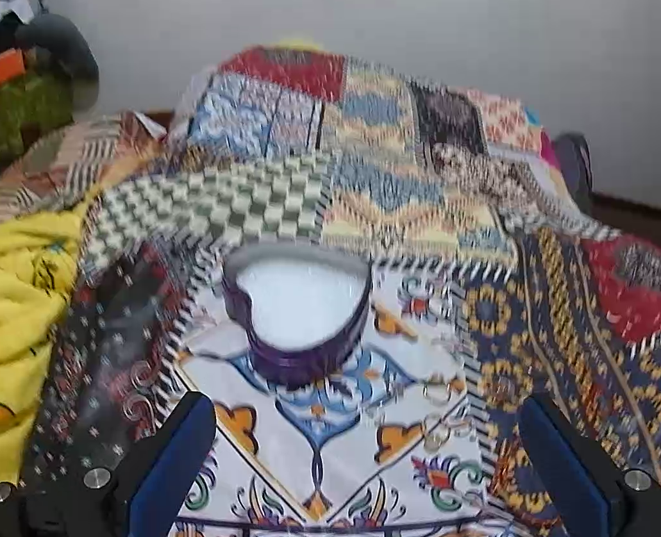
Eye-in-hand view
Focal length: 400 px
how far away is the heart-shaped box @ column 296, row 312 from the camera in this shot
Maybe 243 millimeters.
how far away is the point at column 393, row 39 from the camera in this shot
Maybe 1285 millimeters.
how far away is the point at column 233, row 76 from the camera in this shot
Maybe 633 millimeters.
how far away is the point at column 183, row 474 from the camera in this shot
Maybe 84 millimeters.
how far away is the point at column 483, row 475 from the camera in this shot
Maybe 187 millimeters.
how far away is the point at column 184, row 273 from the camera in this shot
Maybe 289 millimeters.
